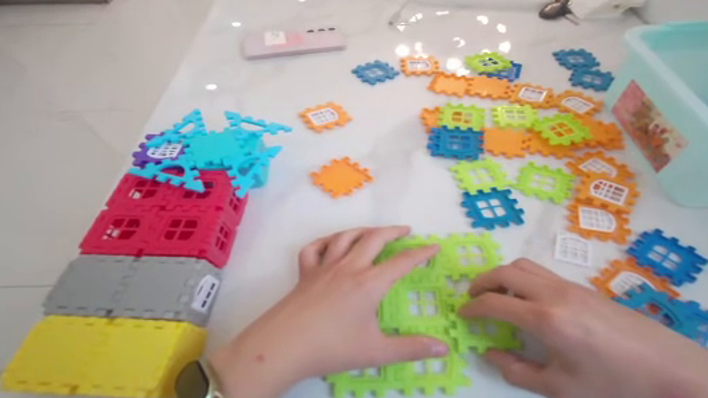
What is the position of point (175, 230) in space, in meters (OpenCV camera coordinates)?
(-0.145, 0.031, 0.363)

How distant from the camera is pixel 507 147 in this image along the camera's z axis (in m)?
0.44

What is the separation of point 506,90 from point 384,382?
0.42 meters

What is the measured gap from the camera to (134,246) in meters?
0.36

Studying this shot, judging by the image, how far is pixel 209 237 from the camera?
355 millimetres

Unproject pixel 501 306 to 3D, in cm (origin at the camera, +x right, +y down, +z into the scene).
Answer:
(10.0, 9.3, 29.9)

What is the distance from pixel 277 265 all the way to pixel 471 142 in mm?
252

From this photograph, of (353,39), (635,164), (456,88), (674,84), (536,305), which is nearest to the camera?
(536,305)

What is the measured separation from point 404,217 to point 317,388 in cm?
18.0

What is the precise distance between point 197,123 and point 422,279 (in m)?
0.29

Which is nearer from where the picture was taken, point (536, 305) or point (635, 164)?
point (536, 305)

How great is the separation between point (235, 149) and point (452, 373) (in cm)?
29.5

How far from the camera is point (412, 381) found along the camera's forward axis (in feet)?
1.08

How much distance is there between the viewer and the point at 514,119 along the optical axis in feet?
1.50

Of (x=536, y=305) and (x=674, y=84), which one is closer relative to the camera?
(x=536, y=305)

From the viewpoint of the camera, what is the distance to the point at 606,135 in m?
0.43

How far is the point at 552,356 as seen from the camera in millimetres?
281

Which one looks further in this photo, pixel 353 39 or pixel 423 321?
pixel 353 39

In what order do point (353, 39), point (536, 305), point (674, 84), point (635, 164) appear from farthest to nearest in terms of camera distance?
point (353, 39) → point (635, 164) → point (674, 84) → point (536, 305)

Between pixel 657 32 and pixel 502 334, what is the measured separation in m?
0.41

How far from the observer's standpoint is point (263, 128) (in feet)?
1.37

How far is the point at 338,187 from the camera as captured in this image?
428mm

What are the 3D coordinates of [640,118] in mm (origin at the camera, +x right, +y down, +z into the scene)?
(298, -109, 403)
